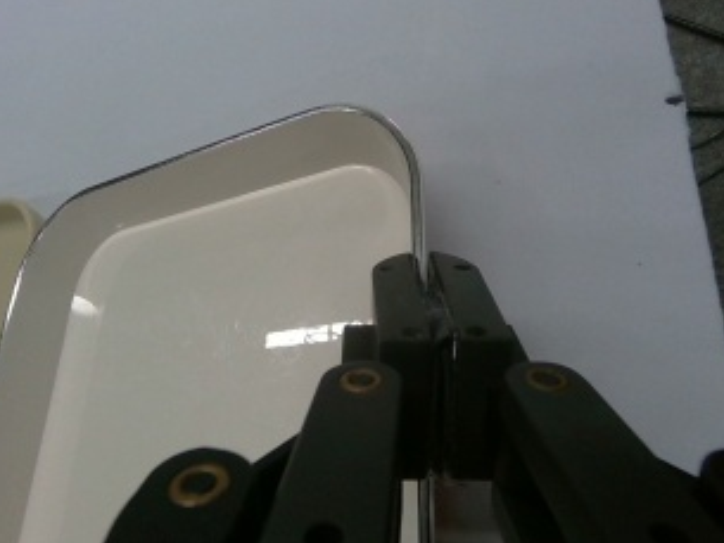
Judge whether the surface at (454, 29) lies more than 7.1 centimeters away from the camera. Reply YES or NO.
YES
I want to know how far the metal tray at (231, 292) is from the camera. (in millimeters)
166 millimeters.
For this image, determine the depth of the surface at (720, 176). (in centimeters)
79.8 centimeters.
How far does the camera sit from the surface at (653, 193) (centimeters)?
Looks like 11.9 centimeters.
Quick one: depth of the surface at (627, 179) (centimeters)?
The surface at (627, 179) sits about 12.3 centimeters away.
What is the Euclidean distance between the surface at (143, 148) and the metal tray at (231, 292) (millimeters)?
Best guess: 86 millimeters.
